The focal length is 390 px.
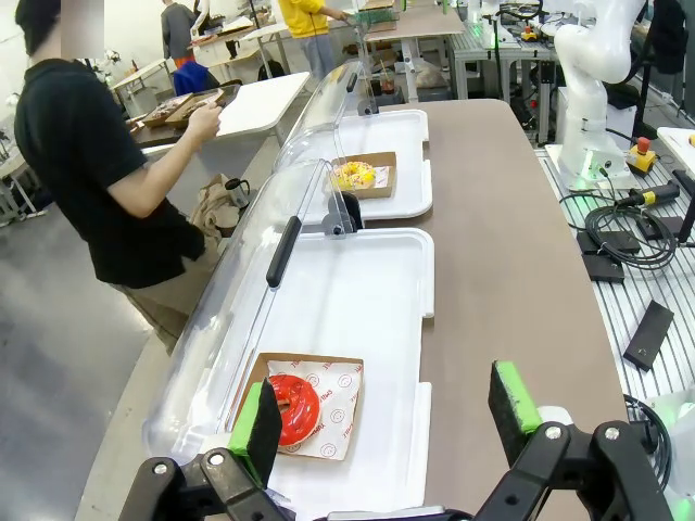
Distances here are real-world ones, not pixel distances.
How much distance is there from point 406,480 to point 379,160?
644 mm

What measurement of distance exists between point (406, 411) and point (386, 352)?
8.6cm

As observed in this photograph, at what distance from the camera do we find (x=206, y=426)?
0.417 meters

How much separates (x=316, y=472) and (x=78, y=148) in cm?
61.1

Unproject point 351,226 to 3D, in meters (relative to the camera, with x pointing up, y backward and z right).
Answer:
(0.072, -0.659, 0.020)

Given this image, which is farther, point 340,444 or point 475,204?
point 475,204

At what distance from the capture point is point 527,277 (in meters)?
0.560

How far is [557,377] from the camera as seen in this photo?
43.8 cm

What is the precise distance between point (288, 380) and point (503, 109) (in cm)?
95.2

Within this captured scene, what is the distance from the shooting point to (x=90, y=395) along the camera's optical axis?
5.026 ft

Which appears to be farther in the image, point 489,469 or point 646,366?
point 646,366

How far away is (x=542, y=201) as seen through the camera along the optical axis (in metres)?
0.685

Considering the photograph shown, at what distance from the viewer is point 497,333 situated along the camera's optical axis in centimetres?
49.7

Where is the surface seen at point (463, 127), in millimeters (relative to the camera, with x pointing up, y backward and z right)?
(356, -916, 312)

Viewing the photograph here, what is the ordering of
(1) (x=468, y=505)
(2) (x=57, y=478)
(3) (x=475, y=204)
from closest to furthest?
(1) (x=468, y=505) < (3) (x=475, y=204) < (2) (x=57, y=478)

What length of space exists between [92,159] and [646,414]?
104.7 cm

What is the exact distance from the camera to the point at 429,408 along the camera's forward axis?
431 millimetres

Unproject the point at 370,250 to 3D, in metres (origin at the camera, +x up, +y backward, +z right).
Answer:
(0.030, -0.622, 0.050)

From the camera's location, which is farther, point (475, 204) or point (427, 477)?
point (475, 204)

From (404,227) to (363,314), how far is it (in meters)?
0.211

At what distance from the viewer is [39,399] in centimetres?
150.5

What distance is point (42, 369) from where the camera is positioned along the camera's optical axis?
5.374 ft

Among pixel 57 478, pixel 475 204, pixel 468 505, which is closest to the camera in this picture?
pixel 468 505
